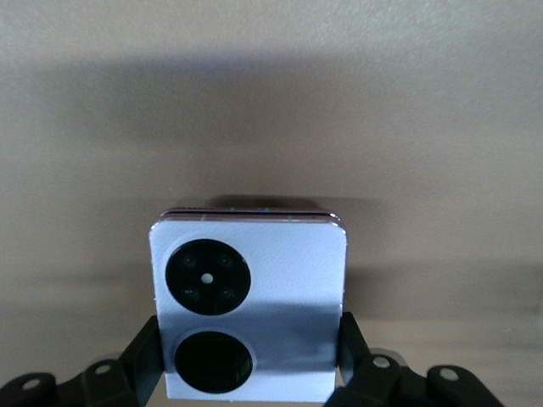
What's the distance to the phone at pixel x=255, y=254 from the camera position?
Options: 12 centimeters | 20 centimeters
12 centimeters
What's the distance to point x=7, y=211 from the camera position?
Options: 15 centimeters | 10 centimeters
15 centimeters
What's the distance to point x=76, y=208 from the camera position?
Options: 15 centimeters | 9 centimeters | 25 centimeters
15 centimeters
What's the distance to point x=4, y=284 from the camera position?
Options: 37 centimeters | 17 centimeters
17 centimeters
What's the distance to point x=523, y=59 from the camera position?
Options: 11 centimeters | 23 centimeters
11 centimeters
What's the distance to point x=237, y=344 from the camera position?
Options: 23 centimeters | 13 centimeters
13 centimeters
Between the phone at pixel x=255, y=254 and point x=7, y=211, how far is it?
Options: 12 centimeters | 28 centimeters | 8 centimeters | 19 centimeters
12 centimeters
